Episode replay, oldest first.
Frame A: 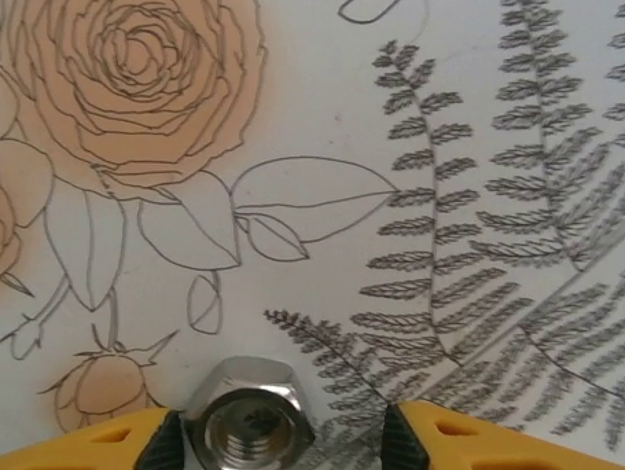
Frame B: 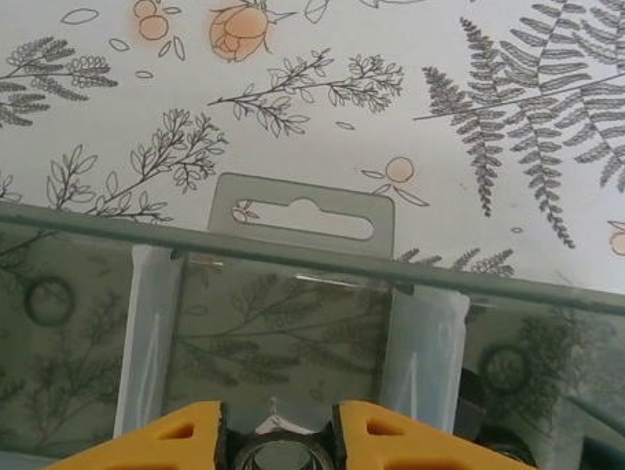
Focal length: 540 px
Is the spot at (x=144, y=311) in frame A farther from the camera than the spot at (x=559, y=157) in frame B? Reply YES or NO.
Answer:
NO.
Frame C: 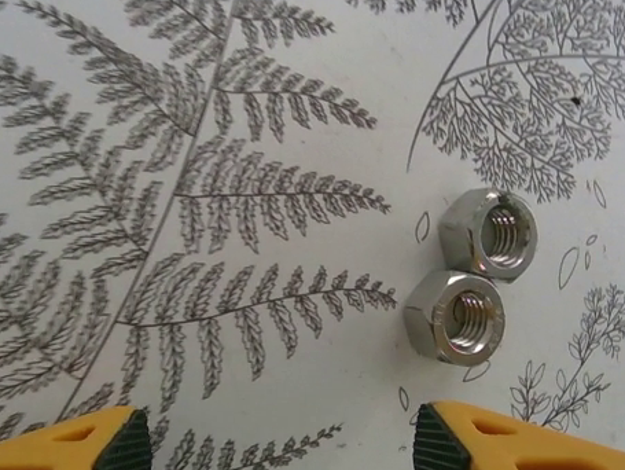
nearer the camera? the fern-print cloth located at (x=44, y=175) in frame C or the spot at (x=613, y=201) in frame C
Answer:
The fern-print cloth located at (x=44, y=175) in frame C.
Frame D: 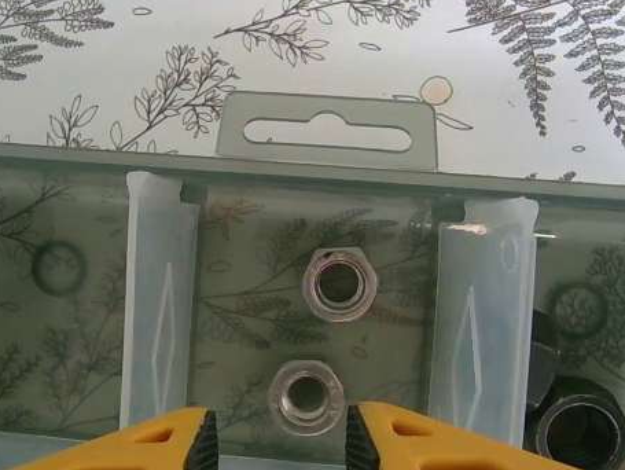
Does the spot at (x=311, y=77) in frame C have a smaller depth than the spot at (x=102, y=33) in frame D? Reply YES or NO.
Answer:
YES.
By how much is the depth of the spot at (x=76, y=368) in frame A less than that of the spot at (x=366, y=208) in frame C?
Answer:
2.5 cm.
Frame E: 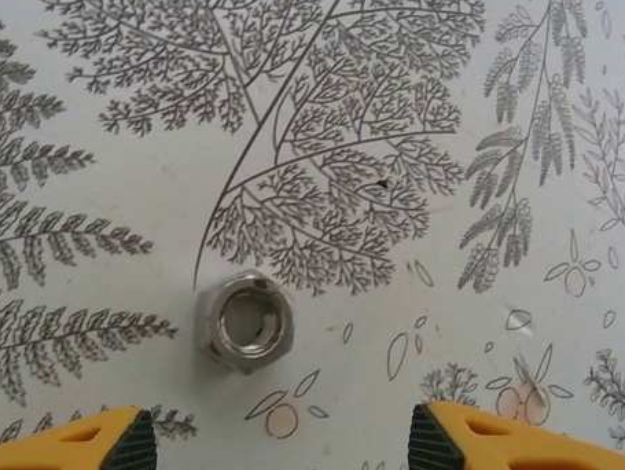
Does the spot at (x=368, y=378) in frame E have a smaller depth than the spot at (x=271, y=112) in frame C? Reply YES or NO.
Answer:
NO.
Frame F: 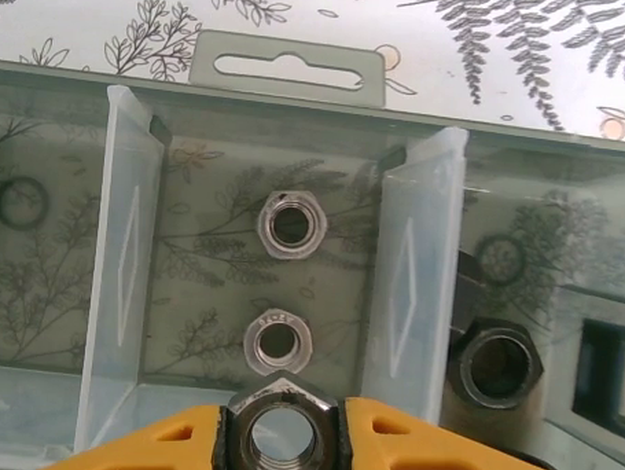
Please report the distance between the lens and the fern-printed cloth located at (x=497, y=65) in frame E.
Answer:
15.6 cm.
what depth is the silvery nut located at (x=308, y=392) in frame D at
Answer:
15.0 cm.
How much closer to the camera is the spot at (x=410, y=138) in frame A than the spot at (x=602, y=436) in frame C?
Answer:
5.7 cm.
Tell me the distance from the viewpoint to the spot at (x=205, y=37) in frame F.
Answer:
11.8 cm.
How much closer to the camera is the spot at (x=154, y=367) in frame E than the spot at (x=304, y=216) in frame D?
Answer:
4.1 cm.
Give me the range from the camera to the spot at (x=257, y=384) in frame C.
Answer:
10.4 cm.
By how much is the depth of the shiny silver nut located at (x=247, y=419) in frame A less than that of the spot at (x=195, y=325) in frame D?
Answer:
5.7 cm.
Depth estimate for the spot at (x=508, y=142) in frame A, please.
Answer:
8.6 cm.
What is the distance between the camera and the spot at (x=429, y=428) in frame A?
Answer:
8.1 cm.
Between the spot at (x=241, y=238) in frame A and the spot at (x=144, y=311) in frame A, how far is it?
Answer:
2.0 cm.
